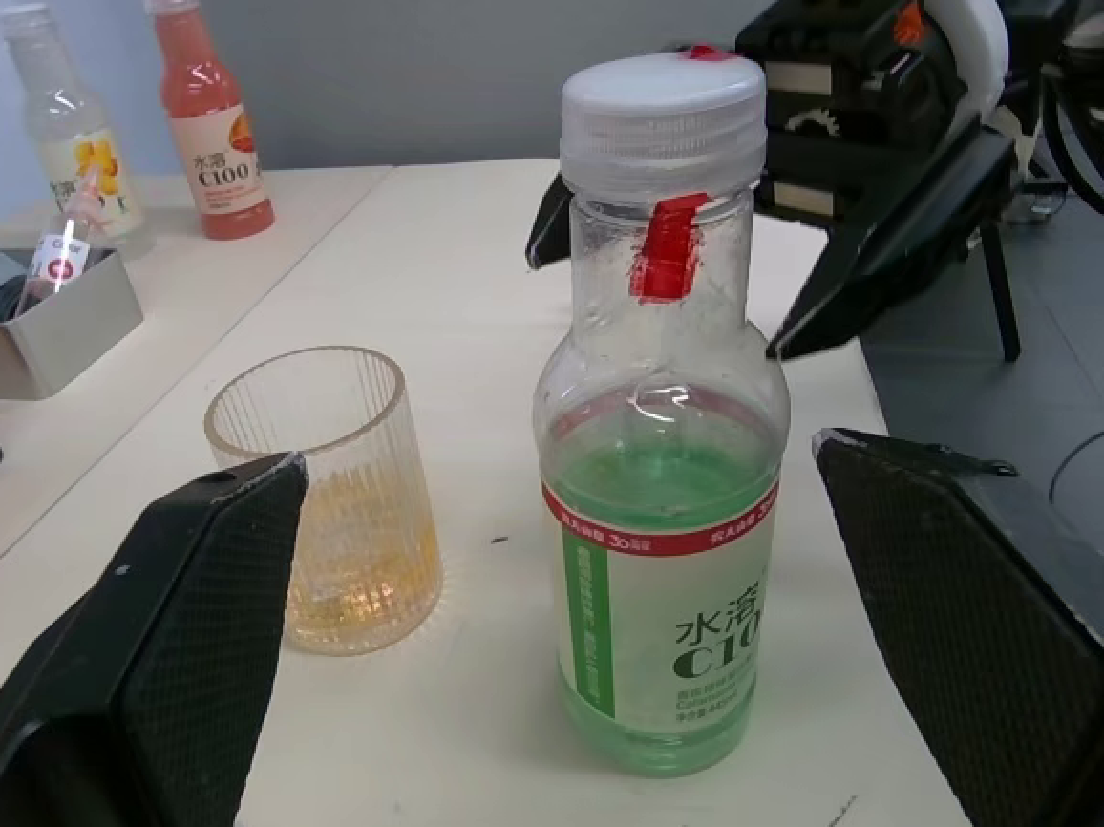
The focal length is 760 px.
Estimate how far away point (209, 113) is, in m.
0.597
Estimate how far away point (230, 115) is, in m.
0.609
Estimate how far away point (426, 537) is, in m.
0.271
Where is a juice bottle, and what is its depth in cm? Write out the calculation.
Position in the image: (201, 100)
Opposite edges: (170, 120), (241, 97)
Size in pixels = √((241 - 170)² + (120 - 97)²) = 75 px
True size ≈ 6.0 cm
Depth = focal length · true size / size in pixels = 760 · 6.0 / 75 = 60.8 cm
